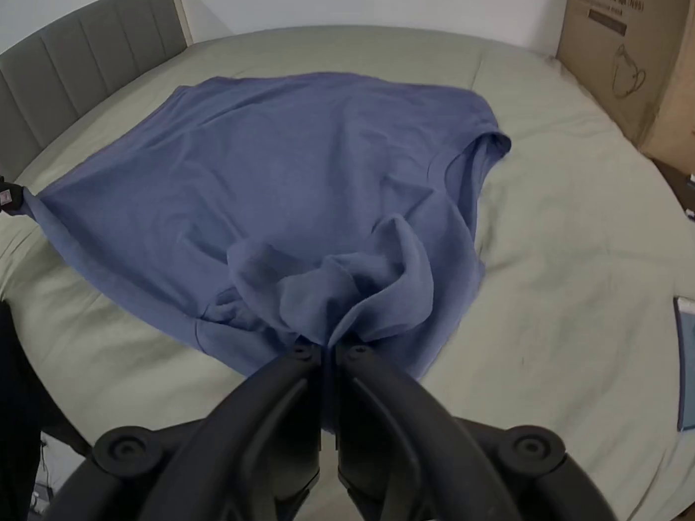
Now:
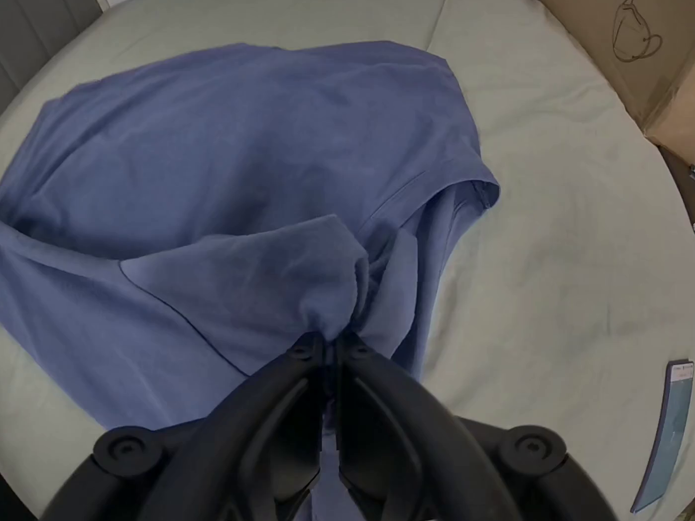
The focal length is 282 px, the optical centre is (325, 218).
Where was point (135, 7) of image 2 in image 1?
[256, 61]
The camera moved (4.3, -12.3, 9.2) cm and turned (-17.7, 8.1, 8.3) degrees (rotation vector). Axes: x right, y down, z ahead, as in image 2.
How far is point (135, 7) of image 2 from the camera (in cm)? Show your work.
Match in image 1: (256, 61)
Lens distortion: too large to triangulate
Estimated depth ≈ 35.3 cm
